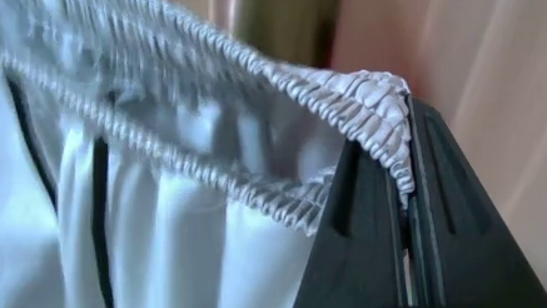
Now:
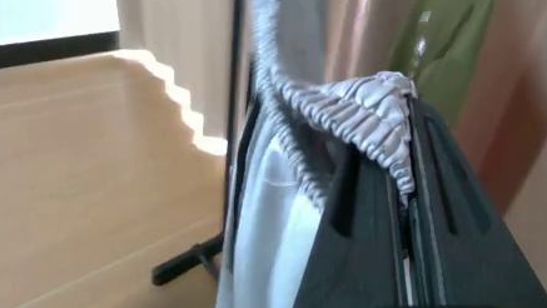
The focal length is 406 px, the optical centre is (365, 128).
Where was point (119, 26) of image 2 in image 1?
out of view
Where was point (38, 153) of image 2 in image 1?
out of view
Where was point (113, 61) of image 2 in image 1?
out of view
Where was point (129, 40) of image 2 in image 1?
out of view
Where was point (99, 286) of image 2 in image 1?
out of view
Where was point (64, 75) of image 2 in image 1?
out of view
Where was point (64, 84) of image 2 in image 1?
out of view
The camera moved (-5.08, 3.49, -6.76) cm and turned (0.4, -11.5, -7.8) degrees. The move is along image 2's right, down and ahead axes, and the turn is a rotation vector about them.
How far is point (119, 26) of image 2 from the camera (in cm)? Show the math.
In image 1: out of view, so can't triangulate
Depth by eye ≈ 154.3 cm
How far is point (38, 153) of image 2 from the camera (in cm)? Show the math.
In image 1: out of view, so can't triangulate
Depth by eye ≈ 119.6 cm
